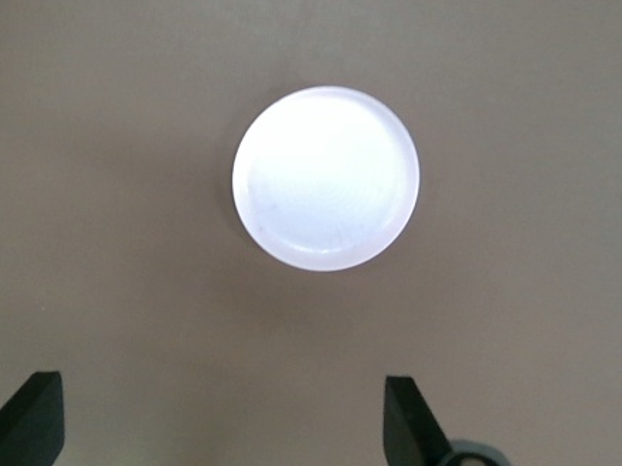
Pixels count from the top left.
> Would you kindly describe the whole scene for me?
A round white object with a raised rim rests on a plain brownish-grey surface. Two black gripper fingers reach in from the bottom of the picture, and the rest of the surface is mostly empty.
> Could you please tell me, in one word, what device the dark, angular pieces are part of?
Gripper
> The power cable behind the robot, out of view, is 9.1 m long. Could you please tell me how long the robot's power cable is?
The power cable is 9.1 m long.
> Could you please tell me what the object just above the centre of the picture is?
It is a round, white disc-shaped object with a raised rim, which looks like a small plate or lid.
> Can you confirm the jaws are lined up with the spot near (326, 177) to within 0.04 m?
No.
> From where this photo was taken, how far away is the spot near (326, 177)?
I'd say 0.560 m.
